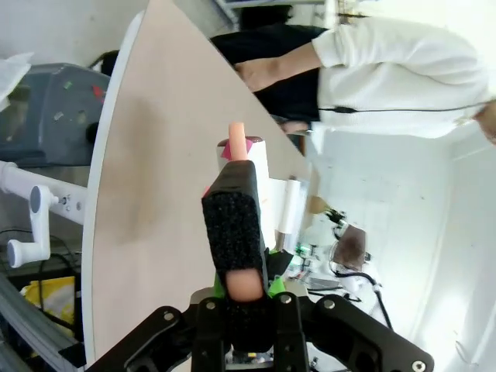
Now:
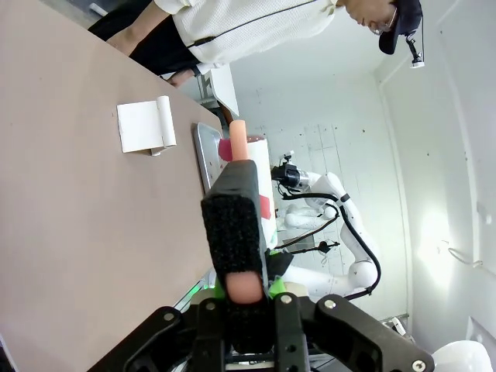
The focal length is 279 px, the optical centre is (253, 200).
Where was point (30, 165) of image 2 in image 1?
[166, 260]
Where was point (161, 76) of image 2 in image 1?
[278, 114]
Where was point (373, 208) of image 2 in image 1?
[402, 273]
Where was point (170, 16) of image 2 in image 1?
[319, 68]
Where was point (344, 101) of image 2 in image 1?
[414, 162]
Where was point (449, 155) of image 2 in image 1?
[492, 257]
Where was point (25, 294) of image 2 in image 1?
out of view
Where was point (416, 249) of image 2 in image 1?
[425, 327]
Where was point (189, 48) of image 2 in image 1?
[322, 110]
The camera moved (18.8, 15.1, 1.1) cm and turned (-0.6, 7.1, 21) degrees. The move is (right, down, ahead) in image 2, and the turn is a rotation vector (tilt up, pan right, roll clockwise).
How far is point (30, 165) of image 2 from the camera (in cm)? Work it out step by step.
Same point in image 1: (166, 260)
Lens distortion: too large to triangulate
Depth ≈ 28.6 cm
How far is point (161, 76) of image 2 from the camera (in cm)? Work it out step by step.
Same point in image 1: (278, 114)
Lens distortion: too large to triangulate
Depth ≈ 88.8 cm
